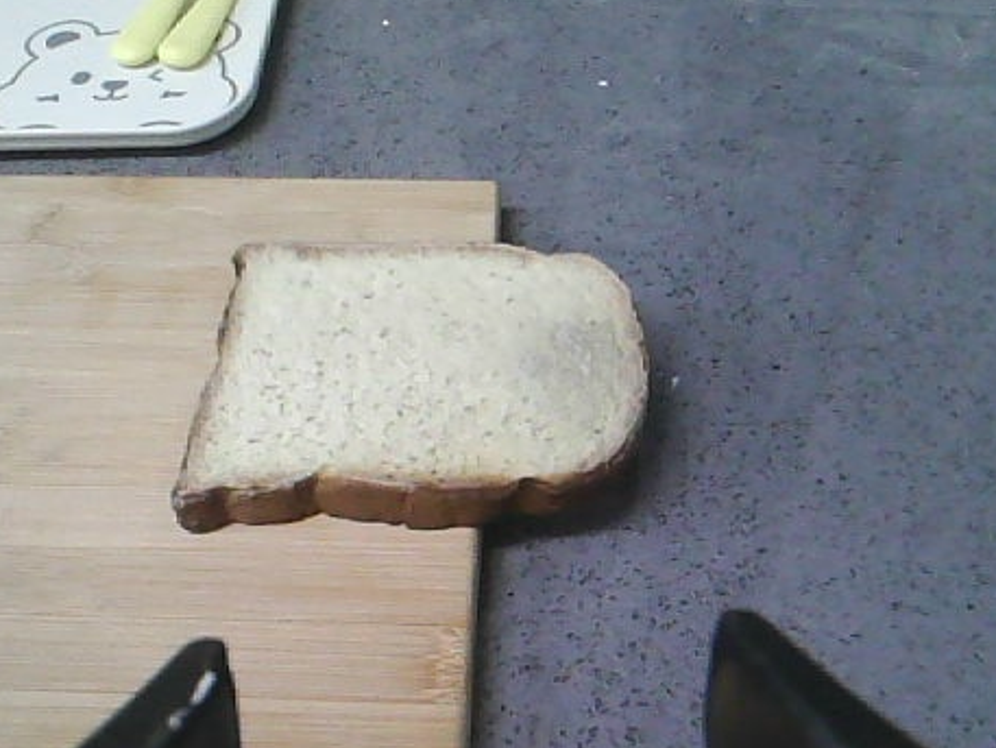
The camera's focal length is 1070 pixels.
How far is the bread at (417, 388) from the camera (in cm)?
32.8
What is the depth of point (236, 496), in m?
0.309
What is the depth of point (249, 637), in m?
0.294
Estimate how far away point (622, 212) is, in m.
0.431
